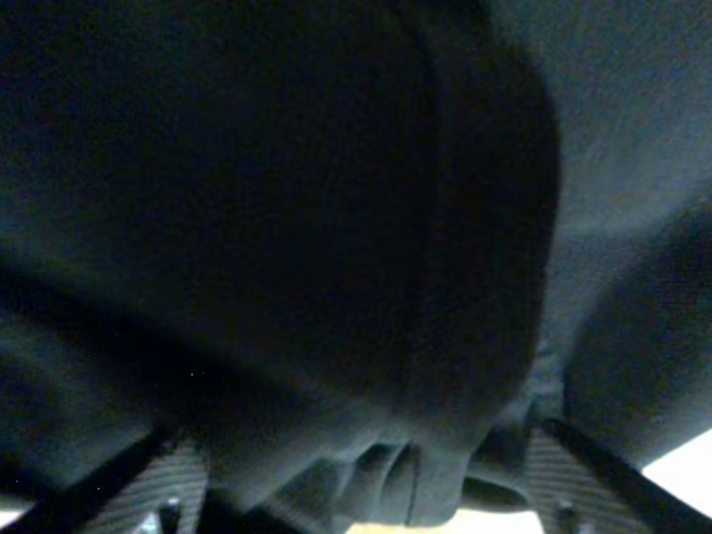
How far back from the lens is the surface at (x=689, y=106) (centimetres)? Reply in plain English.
The surface at (x=689, y=106) sits 7.9 centimetres from the camera.

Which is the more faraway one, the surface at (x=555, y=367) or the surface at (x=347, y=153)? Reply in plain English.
Of the surface at (x=555, y=367) and the surface at (x=347, y=153), the more distant from the viewpoint is the surface at (x=555, y=367).

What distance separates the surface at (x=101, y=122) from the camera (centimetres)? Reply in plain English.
The picture puts the surface at (x=101, y=122) at a depth of 7.6 centimetres.

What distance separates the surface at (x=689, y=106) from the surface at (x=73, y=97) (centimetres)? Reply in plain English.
The real-world distance between the surface at (x=689, y=106) and the surface at (x=73, y=97) is approximately 9.9 centimetres.

